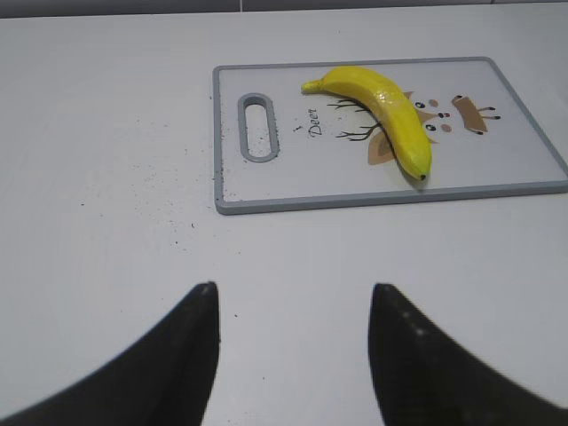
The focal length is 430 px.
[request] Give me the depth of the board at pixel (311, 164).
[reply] 445 mm
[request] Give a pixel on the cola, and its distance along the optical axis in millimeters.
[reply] Not found
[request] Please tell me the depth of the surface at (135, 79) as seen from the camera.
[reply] 537 mm
